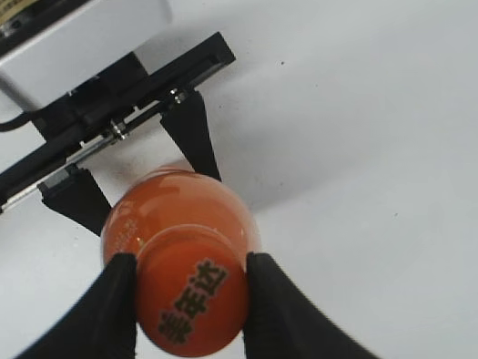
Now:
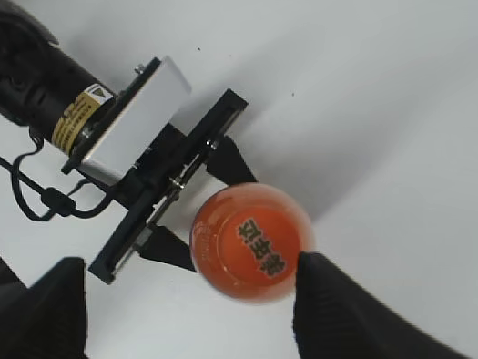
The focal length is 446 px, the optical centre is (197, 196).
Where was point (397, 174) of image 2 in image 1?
[358, 190]
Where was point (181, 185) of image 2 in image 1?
[123, 135]
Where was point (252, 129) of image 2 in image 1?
[227, 88]
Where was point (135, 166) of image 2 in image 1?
[70, 93]
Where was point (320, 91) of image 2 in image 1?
[315, 71]
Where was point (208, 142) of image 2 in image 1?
[174, 92]
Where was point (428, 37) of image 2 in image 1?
[445, 54]
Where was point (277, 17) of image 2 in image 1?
out of view
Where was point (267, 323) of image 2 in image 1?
hidden
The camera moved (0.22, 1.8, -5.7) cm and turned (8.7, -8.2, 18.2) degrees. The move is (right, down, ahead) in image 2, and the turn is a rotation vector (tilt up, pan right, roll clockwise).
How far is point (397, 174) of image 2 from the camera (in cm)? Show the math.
Match in image 1: (358, 190)
Lens distortion: small
Without the rotation = (358, 190) rotated by (-8.7, 8.2, -18.2) degrees = (434, 195)
Disparity in x = 434 - 397 = 37 px
Pixels from centre = 434 - 197 = 237 px
Depth = (focal length * move right - pixels from centre * move ahead) / disparity = (446 * 0.22 - 237 * (-5.7)) / 37 = (98.12 - (-1350.9)) / 37 = 1449.02 / 37 = 39.2 cm
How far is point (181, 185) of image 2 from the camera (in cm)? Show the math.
Match in image 1: (123, 135)
Lens distortion: small
Without the rotation = (123, 135) rotated by (-8.7, 8.2, -18.2) degrees = (182, 218)
Disparity in y = 218 - 185 = 33 px
Pixels from centre = 218 - 196 = 22 px
Depth = (focal length * move down - pixels from centre * move ahead) / disparity = (446 * 1.8 - 22 * (-5.7)) / 33 = (802.8 - (-125.4)) / 33 = 928.2 / 33 = 28.1 cm
